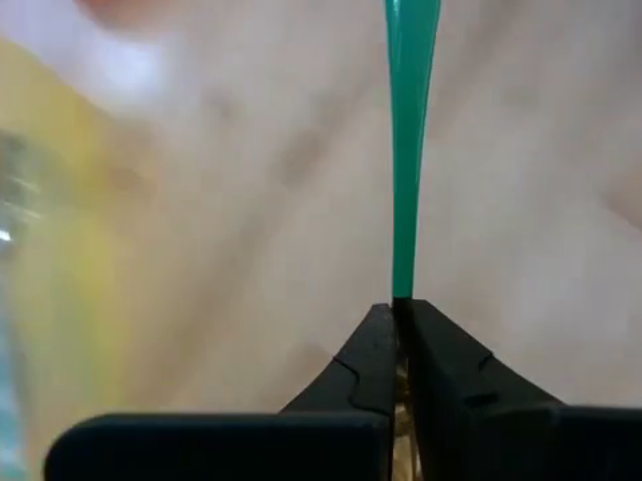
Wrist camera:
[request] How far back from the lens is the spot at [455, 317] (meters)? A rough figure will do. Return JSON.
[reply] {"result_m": 0.21}
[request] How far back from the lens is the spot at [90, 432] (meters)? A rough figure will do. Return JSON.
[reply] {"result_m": 0.04}
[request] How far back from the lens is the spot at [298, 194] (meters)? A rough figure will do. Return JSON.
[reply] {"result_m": 0.25}
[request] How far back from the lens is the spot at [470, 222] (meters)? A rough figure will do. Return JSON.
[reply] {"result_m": 0.22}
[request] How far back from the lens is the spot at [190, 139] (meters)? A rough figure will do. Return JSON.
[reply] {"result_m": 0.27}
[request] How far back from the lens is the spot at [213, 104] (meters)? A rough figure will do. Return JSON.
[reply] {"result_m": 0.27}
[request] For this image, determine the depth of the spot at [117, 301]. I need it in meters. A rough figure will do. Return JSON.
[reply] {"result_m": 0.27}
